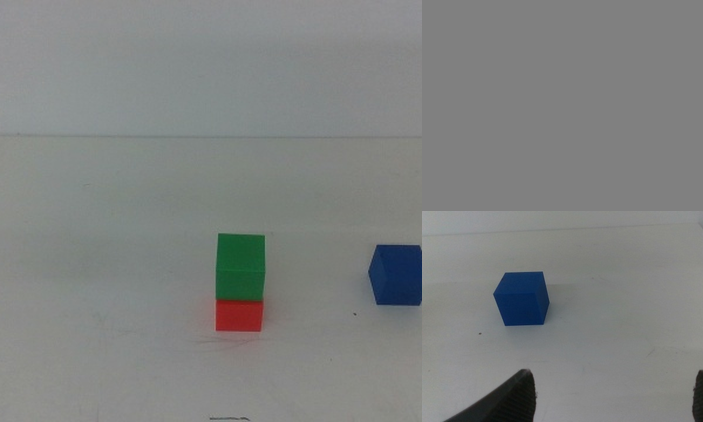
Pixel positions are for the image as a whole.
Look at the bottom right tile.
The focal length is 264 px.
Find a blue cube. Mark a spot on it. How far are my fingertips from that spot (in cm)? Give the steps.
Where the fingertips would meet: pixel (615, 386), depth ≈ 11.9 cm
Blue cube: pixel (520, 298), depth ≈ 32.1 cm
Forward = object depth − fingertip depth = 32.1 − 11.9 = 20.2 cm
Right of the fingertips ≈ -10.4 cm
Down from the fingertips ≈ -5.3 cm
Distance = √(forward² + right² + down²) = √(20.2² + (-10.4)² + (-5.3)²) = 23.3 cm
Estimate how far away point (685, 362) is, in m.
0.29
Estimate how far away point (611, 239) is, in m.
0.55
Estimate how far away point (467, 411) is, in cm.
8.0
